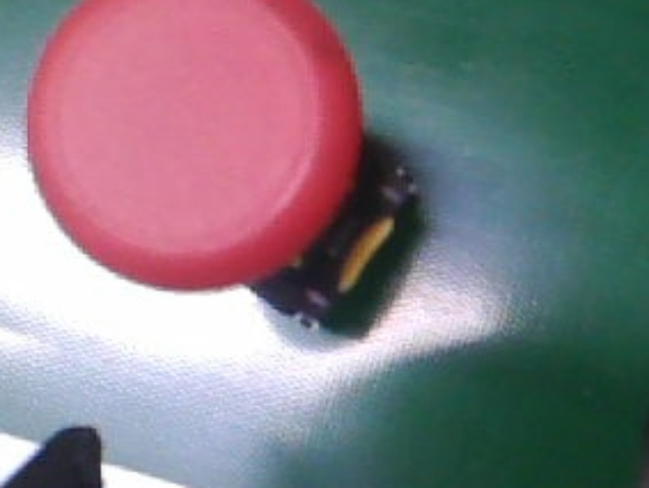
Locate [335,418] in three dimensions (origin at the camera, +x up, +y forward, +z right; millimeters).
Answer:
(-30, 196, 2)

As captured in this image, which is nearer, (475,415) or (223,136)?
(223,136)

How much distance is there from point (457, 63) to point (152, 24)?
3.51 inches

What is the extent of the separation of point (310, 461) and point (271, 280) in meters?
0.04

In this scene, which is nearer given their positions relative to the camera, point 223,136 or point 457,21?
point 223,136

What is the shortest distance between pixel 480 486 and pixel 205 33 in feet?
0.34

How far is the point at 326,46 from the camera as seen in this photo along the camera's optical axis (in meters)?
0.12

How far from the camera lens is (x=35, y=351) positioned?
7.96 inches

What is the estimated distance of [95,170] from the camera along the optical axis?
0.12 m

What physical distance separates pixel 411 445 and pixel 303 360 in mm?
23

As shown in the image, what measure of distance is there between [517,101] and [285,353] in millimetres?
60

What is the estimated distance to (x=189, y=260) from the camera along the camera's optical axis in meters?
0.12

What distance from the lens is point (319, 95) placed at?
0.12 m

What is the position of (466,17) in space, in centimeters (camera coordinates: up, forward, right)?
(4.1, 20.0, 2.5)

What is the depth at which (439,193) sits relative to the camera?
19.7cm

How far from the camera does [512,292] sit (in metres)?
0.19

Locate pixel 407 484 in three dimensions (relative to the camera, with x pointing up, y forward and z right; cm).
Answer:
(-4.1, 19.3, 1.4)

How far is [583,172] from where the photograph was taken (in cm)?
19.5

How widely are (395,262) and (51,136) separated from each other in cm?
8.7

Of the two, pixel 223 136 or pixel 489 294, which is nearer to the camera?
pixel 223 136

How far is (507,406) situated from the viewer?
0.19 meters
